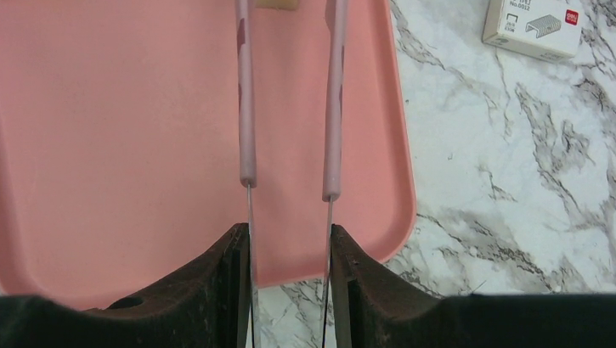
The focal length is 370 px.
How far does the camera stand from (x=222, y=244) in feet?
0.380

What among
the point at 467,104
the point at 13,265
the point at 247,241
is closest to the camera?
the point at 247,241

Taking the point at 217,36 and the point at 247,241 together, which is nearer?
the point at 247,241

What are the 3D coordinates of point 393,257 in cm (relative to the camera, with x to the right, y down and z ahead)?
(5.2, 5.1, 22.2)

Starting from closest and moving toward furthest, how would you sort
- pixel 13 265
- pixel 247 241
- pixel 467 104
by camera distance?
pixel 247 241, pixel 13 265, pixel 467 104

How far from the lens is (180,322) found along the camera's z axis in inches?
2.38

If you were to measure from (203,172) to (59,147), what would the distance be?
75mm

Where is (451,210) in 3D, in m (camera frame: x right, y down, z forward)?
(0.089, 0.022, 0.229)

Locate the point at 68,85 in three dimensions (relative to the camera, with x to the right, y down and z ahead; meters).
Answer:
(-0.126, -0.047, 0.193)

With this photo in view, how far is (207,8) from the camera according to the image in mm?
205

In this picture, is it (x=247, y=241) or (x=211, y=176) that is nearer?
(x=247, y=241)

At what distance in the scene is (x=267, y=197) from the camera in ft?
0.682

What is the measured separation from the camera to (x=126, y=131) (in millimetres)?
197

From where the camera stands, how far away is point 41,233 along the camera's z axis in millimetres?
188

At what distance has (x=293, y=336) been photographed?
0.211 metres

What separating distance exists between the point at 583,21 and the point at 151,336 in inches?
12.18

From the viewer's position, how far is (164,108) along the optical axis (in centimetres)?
20.0

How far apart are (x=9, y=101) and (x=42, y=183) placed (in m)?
0.045

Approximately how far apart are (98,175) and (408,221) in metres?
0.171

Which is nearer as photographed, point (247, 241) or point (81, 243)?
point (247, 241)

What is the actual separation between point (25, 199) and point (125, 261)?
0.059m

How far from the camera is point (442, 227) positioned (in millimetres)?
227

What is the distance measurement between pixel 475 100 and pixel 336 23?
0.424ft
